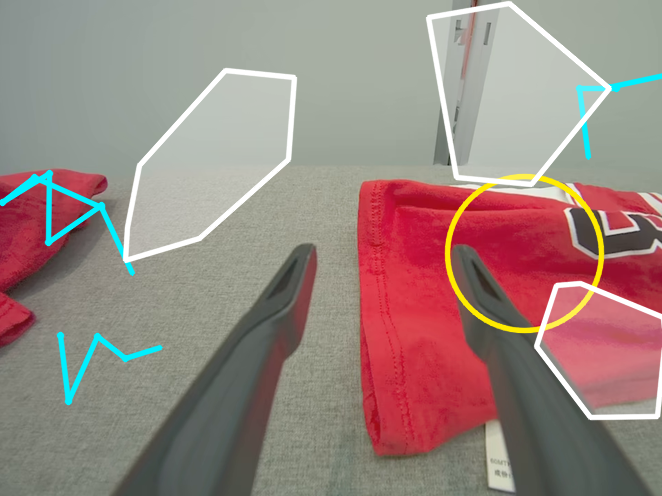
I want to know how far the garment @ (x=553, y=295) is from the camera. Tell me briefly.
Looks like 18.6 cm.
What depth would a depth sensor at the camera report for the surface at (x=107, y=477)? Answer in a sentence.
The camera is 16.0 cm from the surface at (x=107, y=477).
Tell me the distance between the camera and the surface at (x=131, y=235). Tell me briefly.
30.4 cm or so.
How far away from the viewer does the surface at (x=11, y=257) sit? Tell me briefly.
About 24.4 cm from the camera.
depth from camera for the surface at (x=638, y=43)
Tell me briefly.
50.8 cm from the camera.
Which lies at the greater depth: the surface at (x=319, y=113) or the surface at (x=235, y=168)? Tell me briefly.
Probably the surface at (x=319, y=113).
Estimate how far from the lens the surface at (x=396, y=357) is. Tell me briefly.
Around 17.2 cm.
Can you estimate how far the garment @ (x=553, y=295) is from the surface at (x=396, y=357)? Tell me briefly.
Estimated: 10.4 cm.
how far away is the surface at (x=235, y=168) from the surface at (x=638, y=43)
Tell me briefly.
About 72.2 cm.
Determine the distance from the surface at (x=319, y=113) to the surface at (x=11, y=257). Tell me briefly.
About 50.4 cm, straight-line.
